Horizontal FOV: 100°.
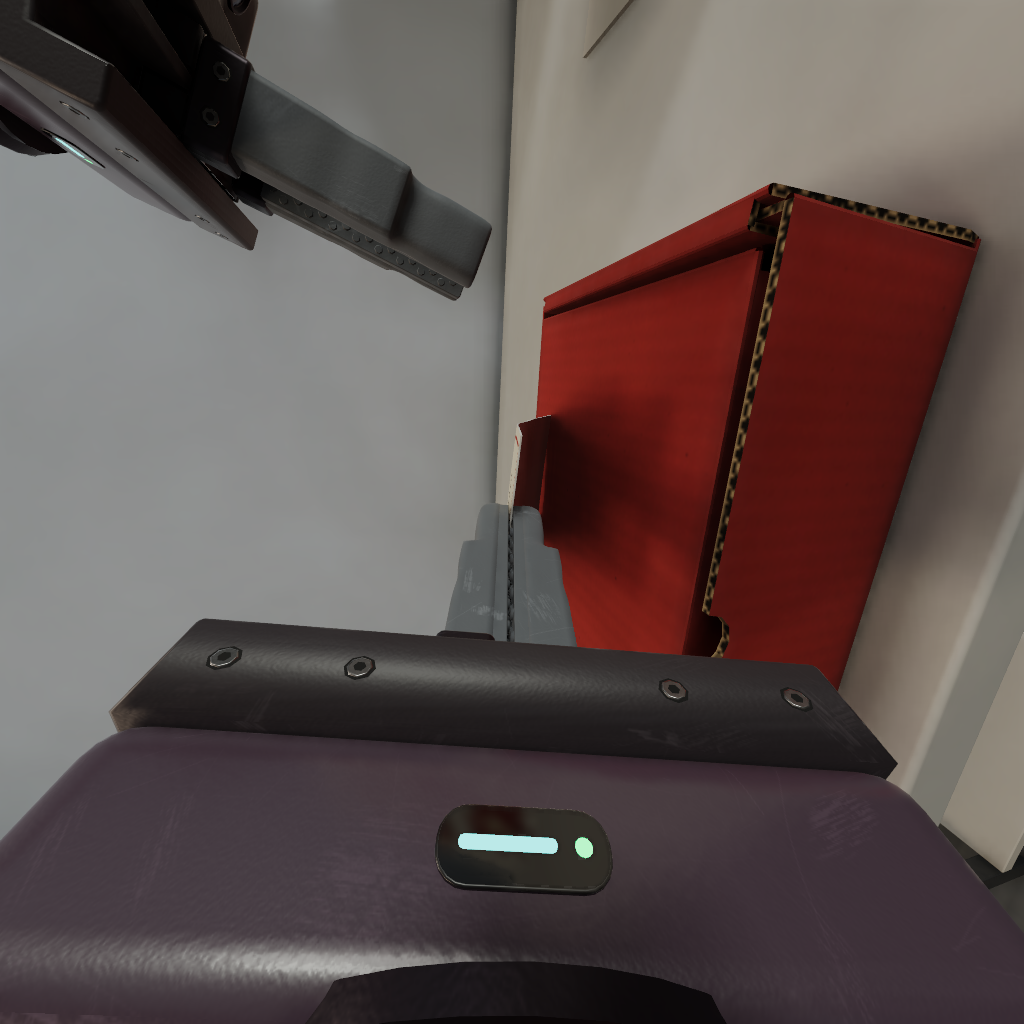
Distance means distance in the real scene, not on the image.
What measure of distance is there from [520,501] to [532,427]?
0.04 metres

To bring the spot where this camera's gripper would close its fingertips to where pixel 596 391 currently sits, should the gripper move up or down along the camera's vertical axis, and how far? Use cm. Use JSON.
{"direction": "up", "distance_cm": 6.1}

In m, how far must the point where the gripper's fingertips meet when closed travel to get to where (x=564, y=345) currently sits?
0.12

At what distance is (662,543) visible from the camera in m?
0.15

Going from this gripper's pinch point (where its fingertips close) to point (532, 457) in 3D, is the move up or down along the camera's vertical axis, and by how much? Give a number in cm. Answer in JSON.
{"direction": "up", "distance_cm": 3.4}

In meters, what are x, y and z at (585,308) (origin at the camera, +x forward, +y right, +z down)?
(0.204, 0.035, -0.097)

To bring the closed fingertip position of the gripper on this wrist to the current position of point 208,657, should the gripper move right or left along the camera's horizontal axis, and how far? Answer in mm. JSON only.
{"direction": "left", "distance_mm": 45}

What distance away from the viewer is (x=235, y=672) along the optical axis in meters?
0.06

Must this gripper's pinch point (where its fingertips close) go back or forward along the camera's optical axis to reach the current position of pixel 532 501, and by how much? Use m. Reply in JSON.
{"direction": "forward", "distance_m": 0.078}

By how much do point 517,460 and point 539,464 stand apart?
101 millimetres

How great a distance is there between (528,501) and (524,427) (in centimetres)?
5.3

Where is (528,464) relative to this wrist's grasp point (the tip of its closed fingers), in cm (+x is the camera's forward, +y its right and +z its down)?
(5.3, 1.0, -3.0)

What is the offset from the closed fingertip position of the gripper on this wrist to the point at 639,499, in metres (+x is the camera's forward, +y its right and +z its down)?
(0.004, 0.051, -0.011)

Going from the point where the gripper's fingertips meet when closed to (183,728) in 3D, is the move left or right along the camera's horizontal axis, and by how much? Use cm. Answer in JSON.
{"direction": "left", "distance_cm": 4.3}

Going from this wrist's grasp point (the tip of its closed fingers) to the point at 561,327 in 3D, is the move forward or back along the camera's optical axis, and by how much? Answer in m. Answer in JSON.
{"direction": "forward", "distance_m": 0.066}

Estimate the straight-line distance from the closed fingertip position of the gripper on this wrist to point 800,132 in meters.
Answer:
0.21

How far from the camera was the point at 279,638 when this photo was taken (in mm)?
71

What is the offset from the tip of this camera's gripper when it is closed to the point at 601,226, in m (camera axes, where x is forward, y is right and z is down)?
(0.183, 0.074, -0.236)

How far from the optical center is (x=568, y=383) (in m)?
0.22

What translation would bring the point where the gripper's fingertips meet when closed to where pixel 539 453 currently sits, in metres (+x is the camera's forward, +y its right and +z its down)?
(0.073, 0.017, -0.038)
